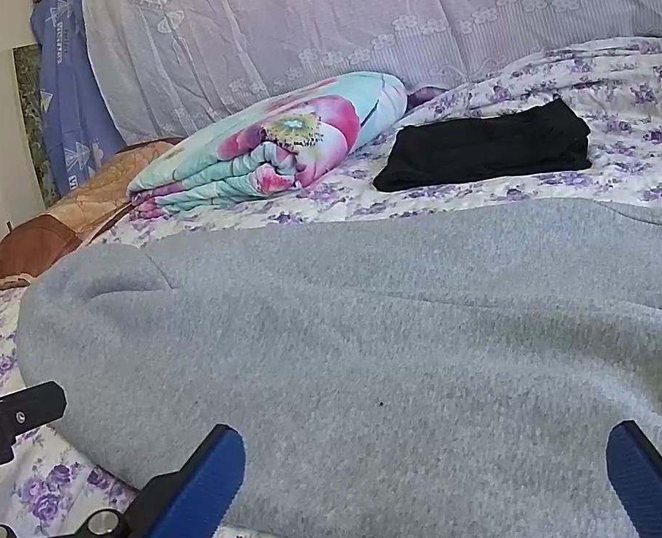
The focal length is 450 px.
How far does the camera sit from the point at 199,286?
341 millimetres

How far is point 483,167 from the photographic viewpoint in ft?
1.74

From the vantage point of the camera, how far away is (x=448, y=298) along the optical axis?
0.27 m

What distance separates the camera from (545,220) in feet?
1.09

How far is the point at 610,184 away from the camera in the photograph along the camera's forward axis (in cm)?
42.9

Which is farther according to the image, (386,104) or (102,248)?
(386,104)

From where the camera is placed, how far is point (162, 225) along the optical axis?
72.3 cm

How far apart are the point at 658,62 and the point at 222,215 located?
0.77m

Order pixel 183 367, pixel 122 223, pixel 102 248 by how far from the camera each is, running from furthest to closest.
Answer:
pixel 122 223
pixel 102 248
pixel 183 367

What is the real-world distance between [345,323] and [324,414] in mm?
68

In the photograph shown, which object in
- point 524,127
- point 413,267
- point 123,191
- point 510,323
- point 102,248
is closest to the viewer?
point 510,323

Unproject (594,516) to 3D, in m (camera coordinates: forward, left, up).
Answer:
(0.118, -0.087, -0.086)

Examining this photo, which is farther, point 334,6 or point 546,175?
point 334,6

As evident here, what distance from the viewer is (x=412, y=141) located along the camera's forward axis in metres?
0.65

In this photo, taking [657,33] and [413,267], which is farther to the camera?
[657,33]

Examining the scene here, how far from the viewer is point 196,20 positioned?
100.7 centimetres

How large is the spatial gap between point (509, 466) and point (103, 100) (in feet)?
5.18

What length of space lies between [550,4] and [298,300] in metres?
0.78

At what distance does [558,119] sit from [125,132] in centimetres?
123.1

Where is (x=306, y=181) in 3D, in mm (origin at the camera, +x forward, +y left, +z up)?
(652, 38, 127)

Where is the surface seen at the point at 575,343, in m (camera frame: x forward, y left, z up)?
(0.197, -0.120, -0.036)

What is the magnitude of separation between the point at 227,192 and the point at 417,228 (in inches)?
17.13

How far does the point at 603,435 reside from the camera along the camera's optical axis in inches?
5.42
